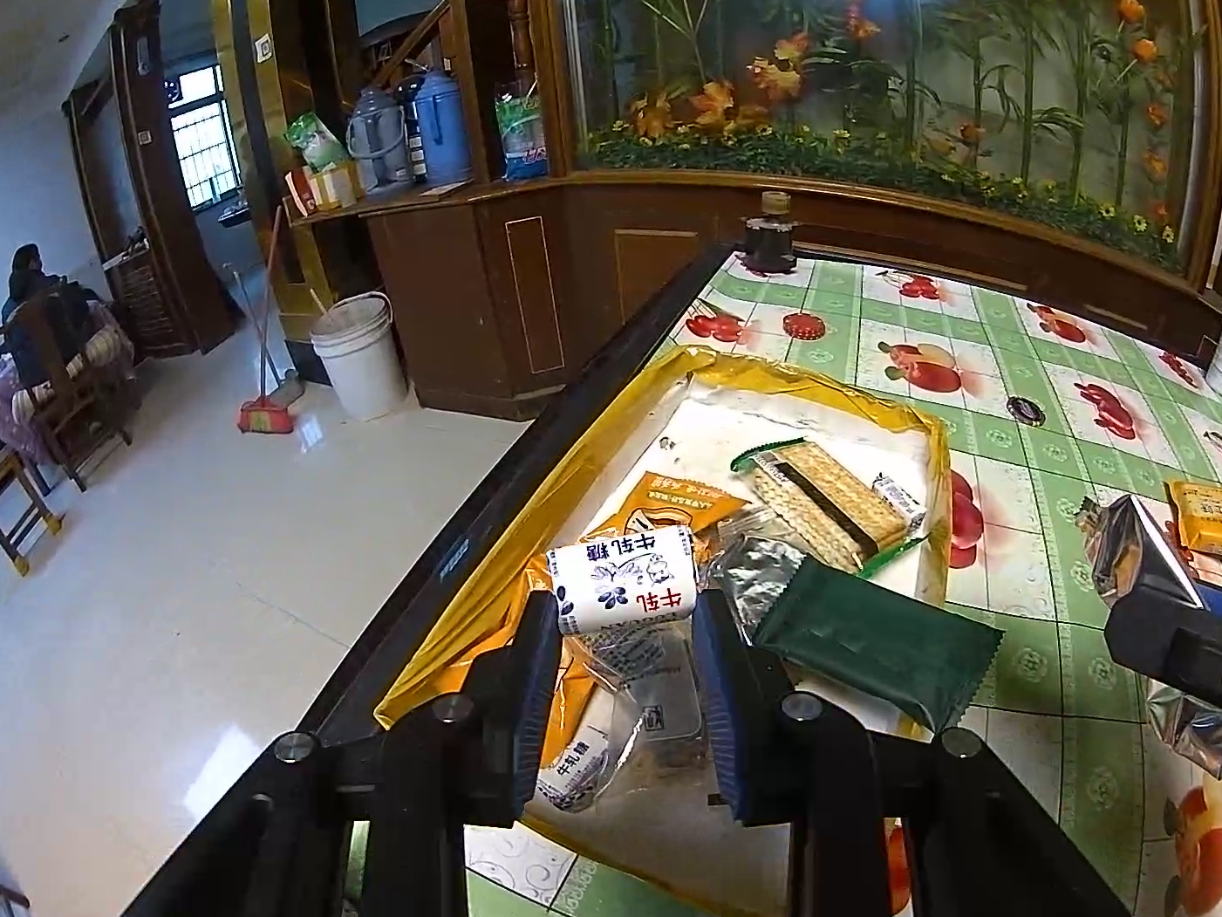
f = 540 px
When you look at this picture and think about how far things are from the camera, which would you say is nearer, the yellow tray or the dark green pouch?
The closer one is the dark green pouch.
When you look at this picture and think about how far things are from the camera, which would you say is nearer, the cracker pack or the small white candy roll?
The closer one is the small white candy roll.
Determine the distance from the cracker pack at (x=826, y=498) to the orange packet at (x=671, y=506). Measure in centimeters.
About 8.3 cm, straight-line.
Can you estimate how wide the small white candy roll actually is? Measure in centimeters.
Around 2.0 cm, I'd say.
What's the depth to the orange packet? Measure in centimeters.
Maybe 28.2 cm.
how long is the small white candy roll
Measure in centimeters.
Estimated 3.3 cm.
